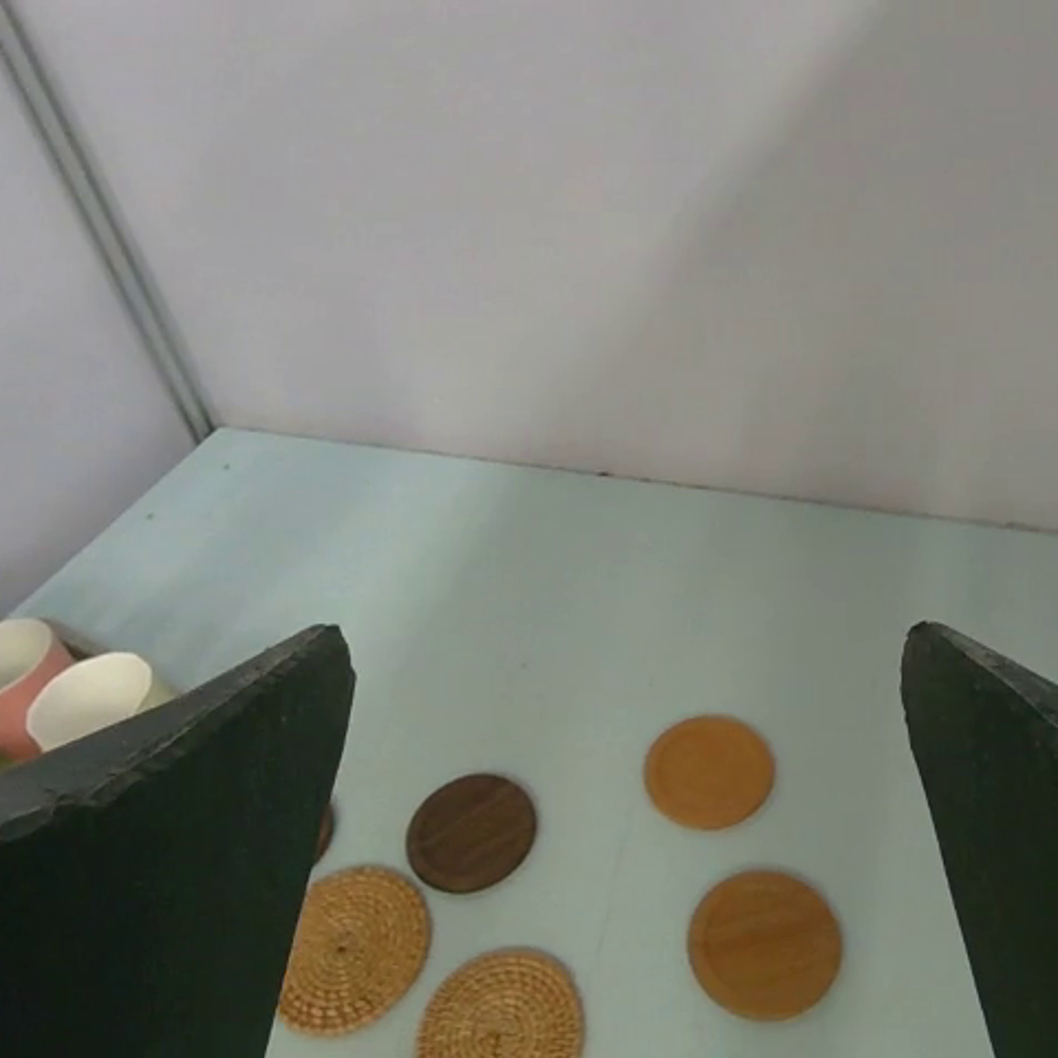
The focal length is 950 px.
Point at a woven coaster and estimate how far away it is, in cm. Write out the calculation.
Position in the image: (505, 1003)
Endpoints: (428, 1003), (578, 1003)
Size in the image = 578 - 428 = 150 px
True size ~ 9.1 cm
Distance = focal length * true size / size in the image = 950 * 9.1 / 150 = 57.6 cm
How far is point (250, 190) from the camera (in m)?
0.892
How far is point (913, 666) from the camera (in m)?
0.145
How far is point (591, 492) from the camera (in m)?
0.915
